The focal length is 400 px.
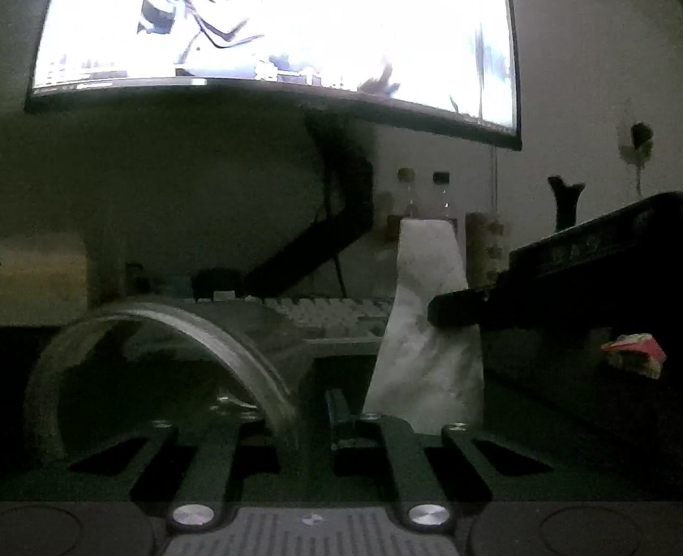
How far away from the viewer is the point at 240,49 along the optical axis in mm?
371

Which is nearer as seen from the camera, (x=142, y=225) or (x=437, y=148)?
(x=142, y=225)

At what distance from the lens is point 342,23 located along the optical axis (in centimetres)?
40.3

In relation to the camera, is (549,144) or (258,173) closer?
(258,173)

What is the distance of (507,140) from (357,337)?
0.335 meters

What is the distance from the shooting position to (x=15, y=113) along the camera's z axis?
19.08 inches

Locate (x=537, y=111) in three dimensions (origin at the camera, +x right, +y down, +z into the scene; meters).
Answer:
(0.467, -0.395, 0.810)

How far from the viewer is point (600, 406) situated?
269mm

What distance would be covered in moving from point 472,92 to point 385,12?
0.151 m

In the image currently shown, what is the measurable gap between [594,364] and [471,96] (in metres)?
0.357

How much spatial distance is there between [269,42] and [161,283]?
15.80 inches

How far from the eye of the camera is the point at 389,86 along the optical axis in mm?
429

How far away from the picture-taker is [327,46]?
1.317 ft

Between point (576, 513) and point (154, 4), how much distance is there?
50.5cm

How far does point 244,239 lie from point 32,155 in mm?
410

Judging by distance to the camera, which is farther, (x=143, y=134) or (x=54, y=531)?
(x=143, y=134)

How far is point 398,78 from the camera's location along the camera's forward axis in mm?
432

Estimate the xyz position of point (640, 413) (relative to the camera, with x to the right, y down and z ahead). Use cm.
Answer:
(24.9, 10.6, 24.8)

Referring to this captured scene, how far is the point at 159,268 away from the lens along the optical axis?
0.594m

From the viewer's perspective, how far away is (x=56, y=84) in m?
0.305

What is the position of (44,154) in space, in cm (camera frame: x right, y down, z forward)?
(-49.0, -21.7, 51.4)

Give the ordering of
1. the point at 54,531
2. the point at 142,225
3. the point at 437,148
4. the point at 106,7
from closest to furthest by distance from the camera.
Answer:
the point at 54,531 < the point at 106,7 < the point at 142,225 < the point at 437,148

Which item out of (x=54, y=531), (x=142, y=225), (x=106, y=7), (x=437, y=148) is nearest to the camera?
(x=54, y=531)
